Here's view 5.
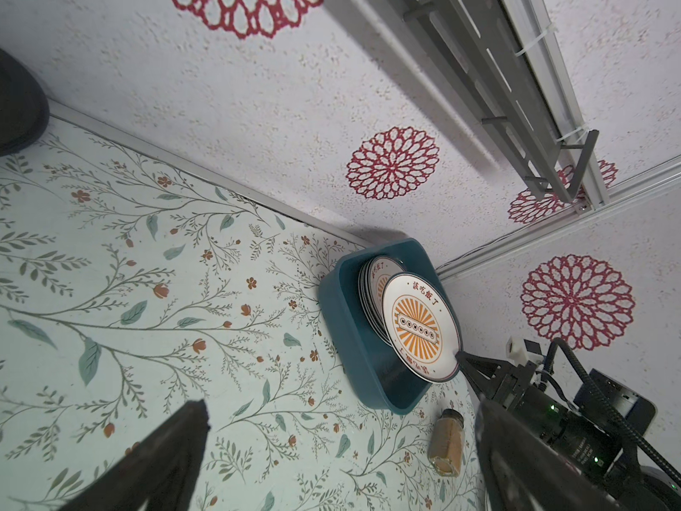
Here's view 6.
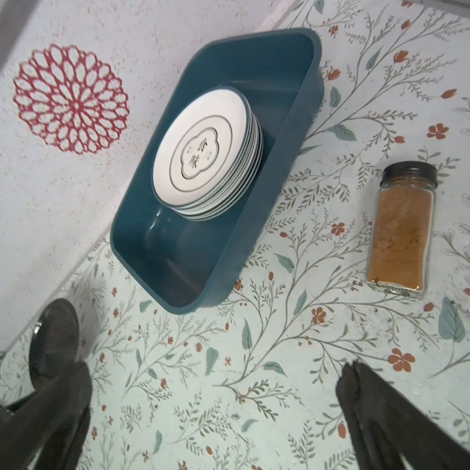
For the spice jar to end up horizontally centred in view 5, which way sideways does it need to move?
left

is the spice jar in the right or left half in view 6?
right

